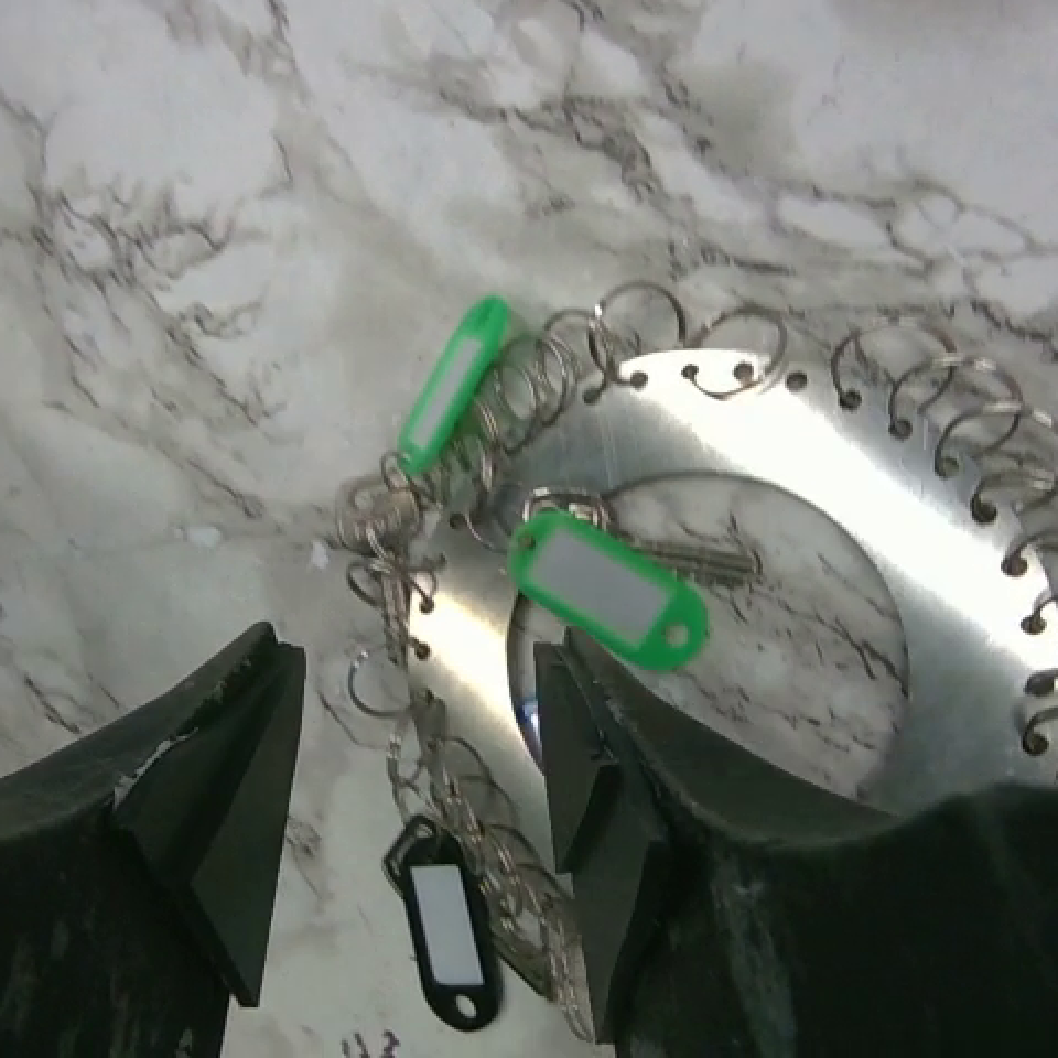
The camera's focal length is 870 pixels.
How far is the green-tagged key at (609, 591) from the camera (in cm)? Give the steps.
Actual size ≈ 5.1 cm
Edges: (516, 531), (699, 649)
Apparent size = sqrt((699 - 516)^2 + (649 - 531)^2) = 218 px
Depth = focal length * actual size / apparent size = 870 * 5.1 / 218 = 20.4 cm
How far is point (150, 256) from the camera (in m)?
0.271
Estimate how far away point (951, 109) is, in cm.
17.5
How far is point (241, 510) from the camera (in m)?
0.252
